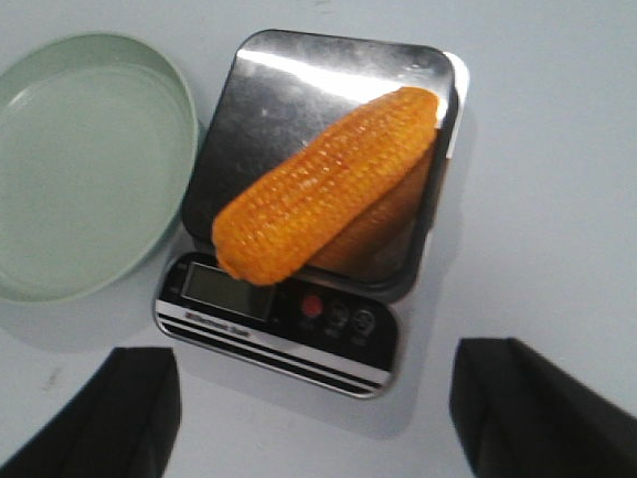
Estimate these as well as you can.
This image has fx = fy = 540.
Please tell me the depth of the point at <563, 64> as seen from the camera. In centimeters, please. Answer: 33.1 cm
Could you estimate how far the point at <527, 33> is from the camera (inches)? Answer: 13.5 in
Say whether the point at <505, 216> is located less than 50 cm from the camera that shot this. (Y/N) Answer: Y
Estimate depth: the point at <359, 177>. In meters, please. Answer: 0.259 m
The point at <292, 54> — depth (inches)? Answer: 13.0 in
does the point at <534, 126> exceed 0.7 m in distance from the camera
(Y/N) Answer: N
